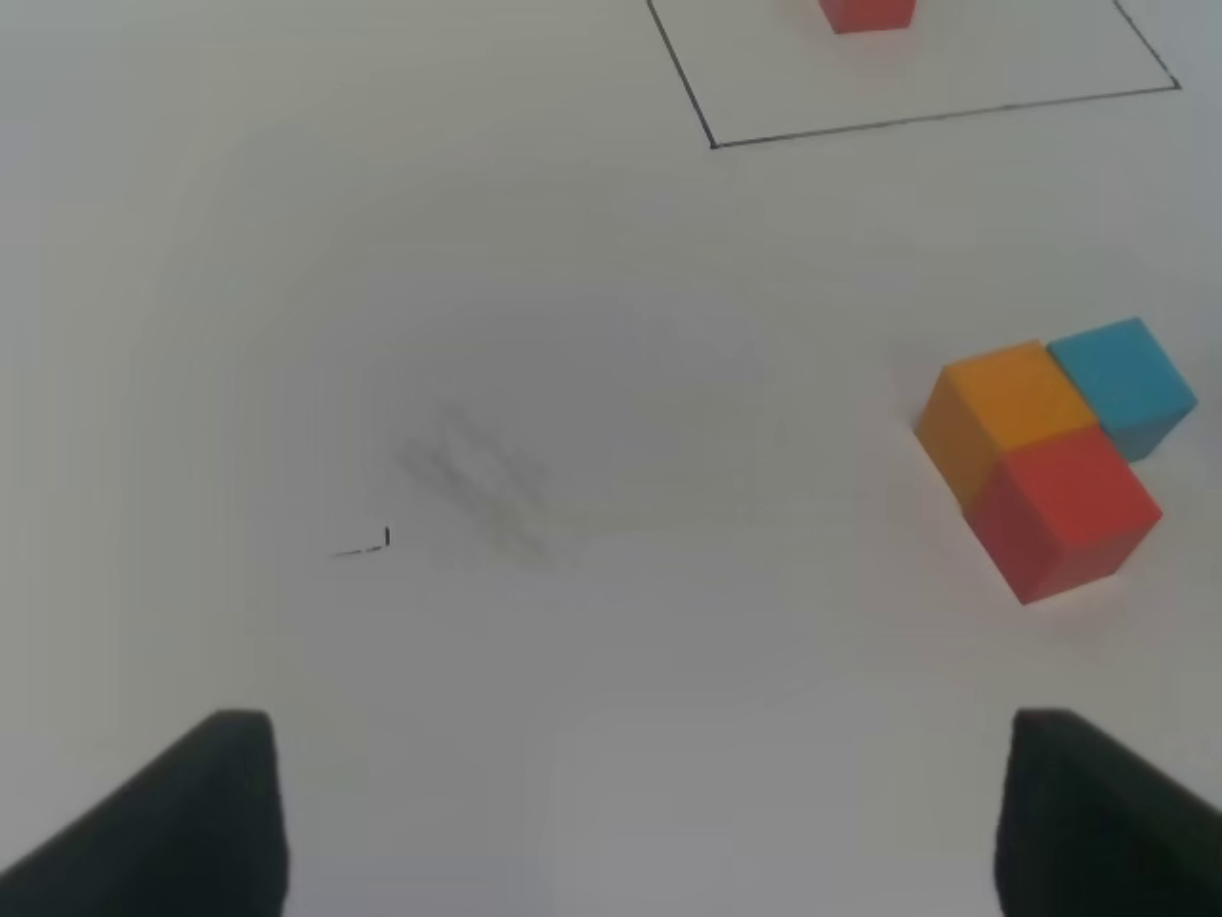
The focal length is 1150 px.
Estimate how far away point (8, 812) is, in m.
0.333
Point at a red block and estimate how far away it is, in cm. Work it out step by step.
Location: (1062, 511)
Edge pixels: (993, 557), (1127, 468)
Apparent span = √((1127 − 993)² + (557 − 468)²) = 161 px
Actual span ≈ 5.1 cm
Depth = focal length × actual span ÷ apparent span = 1150 × 5.1 ÷ 161 = 36.4 cm
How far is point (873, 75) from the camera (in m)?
0.537
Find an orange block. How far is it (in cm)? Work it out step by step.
Location: (1007, 400)
Edge pixels: (930, 455), (1058, 371)
Apparent span = √((1058 − 930)² + (455 − 371)²) = 153 px
Actual span ≈ 5.1 cm
Depth = focal length × actual span ÷ apparent span = 1150 × 5.1 ÷ 153 = 38.3 cm
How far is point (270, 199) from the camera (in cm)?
47.3
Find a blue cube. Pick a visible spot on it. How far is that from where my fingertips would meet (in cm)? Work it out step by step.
Where the fingertips would meet: pixel (652, 748), depth ≈ 12.4 cm
Blue cube: pixel (1138, 396), depth ≈ 38.4 cm
Ahead = object depth − fingertip depth = 38.4 − 12.4 = 26.0 cm
Right of the fingertips ≈ 16.7 cm
Down from the fingertips ≈ -5.3 cm
Total distance = √(ahead² + right² + down²) = √(26.0² + 16.7² + (-5.3)²) = 31.4 cm
